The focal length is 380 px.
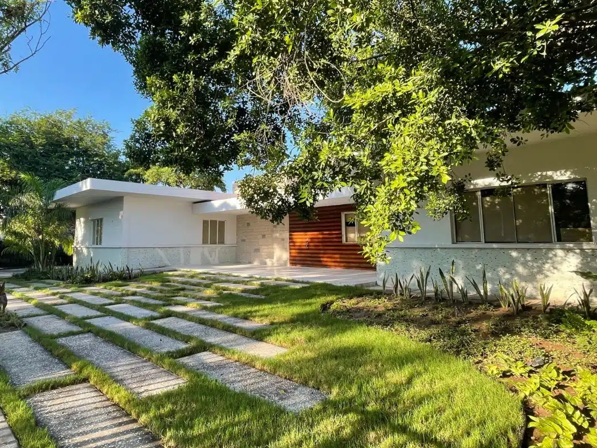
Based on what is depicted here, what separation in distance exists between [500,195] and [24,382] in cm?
696

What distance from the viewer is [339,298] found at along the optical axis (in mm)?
7650

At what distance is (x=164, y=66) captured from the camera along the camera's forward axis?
564cm

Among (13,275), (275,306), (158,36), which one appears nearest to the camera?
(158,36)

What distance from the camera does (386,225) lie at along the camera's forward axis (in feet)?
10.8

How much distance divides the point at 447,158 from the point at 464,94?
0.72 metres

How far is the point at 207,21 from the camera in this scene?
5374mm

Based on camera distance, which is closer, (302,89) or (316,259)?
(302,89)

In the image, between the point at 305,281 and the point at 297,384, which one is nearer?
the point at 297,384

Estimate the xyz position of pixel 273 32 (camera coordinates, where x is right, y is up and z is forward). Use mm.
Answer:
(-283, 2095, 3992)

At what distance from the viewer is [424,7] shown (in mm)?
5221

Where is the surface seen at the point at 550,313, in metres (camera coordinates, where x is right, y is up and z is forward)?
(3.53, -1.24, 5.82)

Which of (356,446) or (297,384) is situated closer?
(356,446)

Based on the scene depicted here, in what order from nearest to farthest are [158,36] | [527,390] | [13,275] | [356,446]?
[356,446]
[527,390]
[158,36]
[13,275]

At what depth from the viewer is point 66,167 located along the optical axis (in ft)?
70.6

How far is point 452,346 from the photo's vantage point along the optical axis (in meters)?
4.50

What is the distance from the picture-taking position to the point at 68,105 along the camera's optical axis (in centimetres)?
2367

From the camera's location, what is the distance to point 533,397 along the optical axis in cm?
318

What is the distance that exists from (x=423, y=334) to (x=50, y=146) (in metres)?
24.3

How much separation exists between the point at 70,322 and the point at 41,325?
417mm

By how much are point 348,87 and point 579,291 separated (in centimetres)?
538

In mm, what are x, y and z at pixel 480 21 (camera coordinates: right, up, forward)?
(2083, 2354, 4460)

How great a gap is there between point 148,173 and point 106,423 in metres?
23.1
